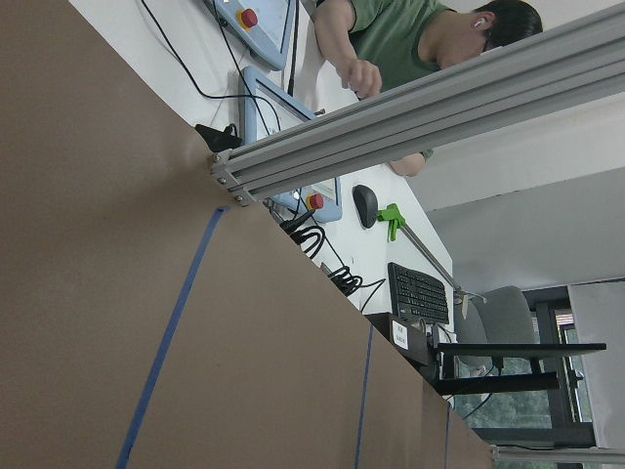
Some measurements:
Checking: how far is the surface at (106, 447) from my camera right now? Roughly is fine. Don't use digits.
three hundred fifty-eight millimetres
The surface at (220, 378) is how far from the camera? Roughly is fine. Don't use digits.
four hundred seventy-six millimetres
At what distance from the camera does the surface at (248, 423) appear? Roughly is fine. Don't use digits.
four hundred ninety-eight millimetres
